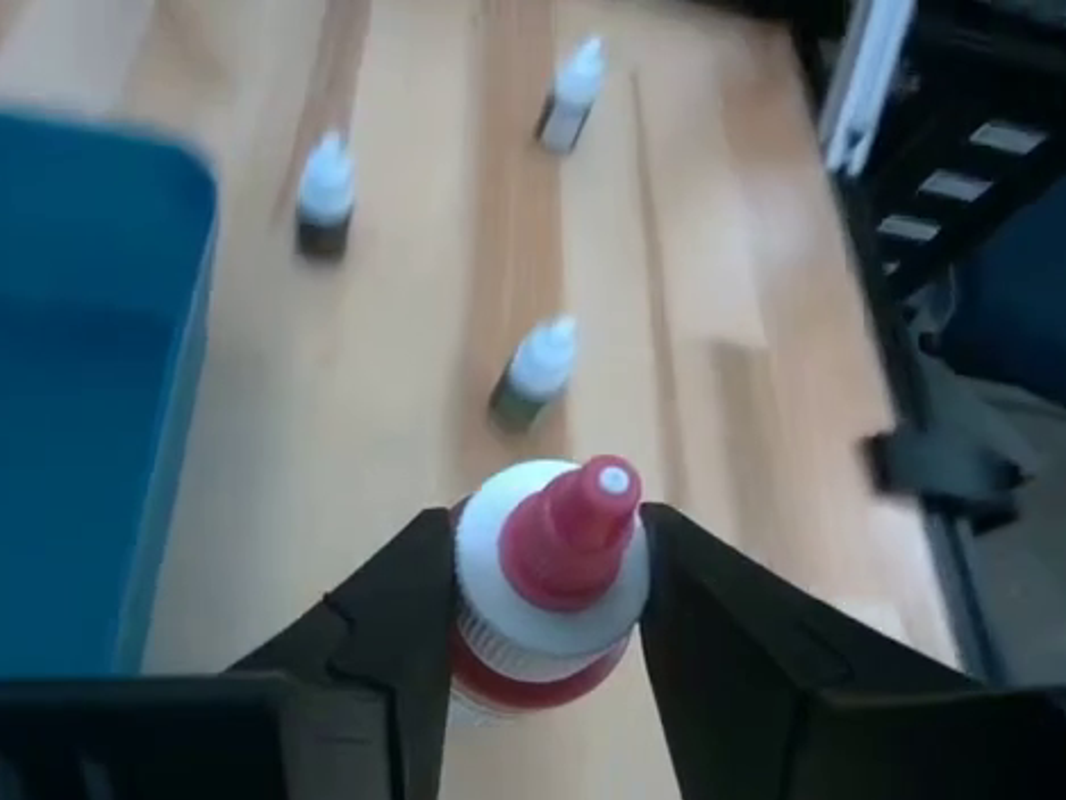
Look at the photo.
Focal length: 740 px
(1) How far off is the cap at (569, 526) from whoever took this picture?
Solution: 8.3cm
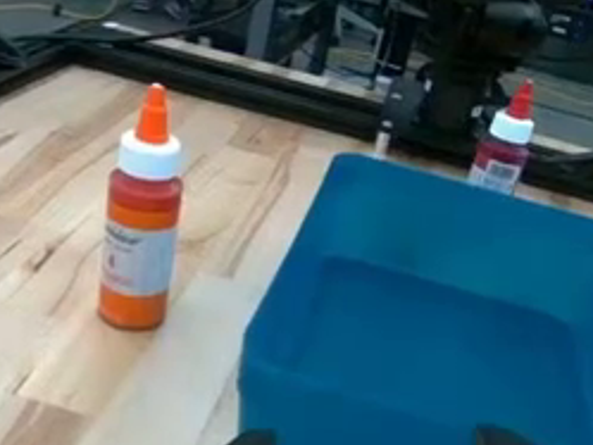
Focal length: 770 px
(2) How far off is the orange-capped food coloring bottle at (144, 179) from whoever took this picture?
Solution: 35.1cm
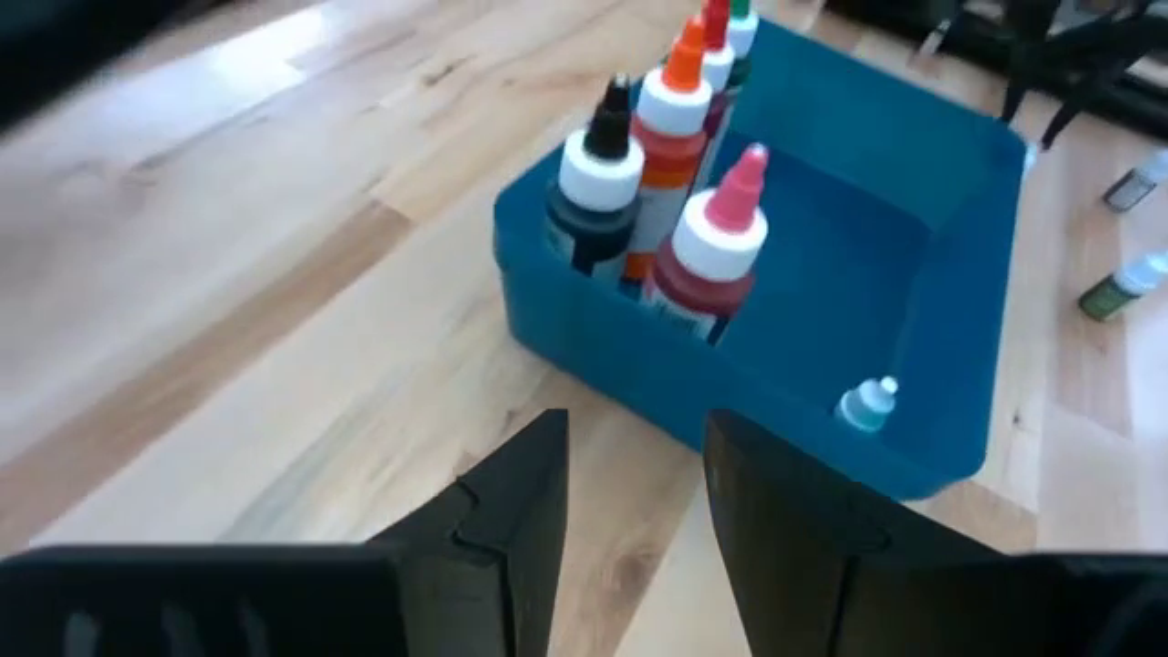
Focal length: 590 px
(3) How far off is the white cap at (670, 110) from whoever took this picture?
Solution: 22.6cm
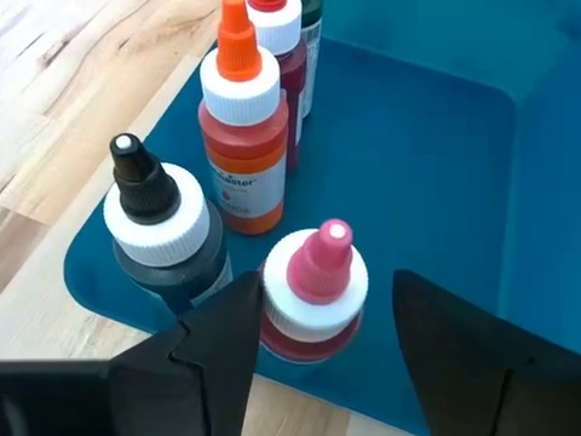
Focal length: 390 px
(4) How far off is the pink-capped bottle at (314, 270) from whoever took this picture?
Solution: 8.9cm
